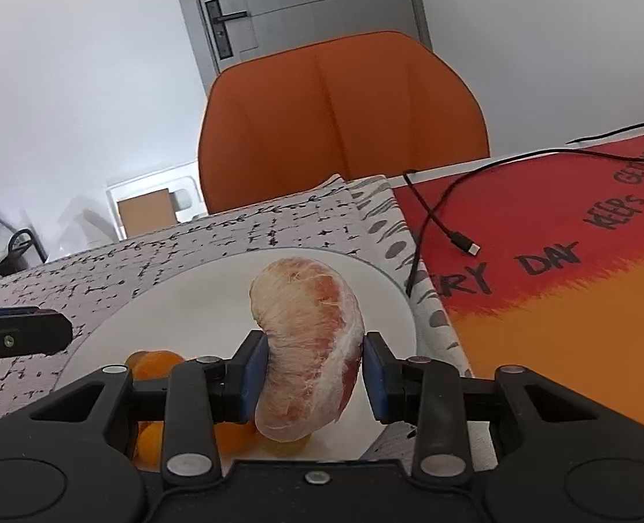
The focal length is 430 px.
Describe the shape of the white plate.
Round
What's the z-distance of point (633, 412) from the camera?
About 6.5 inches from the camera.
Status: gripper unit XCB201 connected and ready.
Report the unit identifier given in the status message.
XCB201
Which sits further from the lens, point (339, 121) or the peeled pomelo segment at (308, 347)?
It's point (339, 121).
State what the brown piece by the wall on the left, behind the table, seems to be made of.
Cardboard, it seems
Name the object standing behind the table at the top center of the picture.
It is an orange chair.
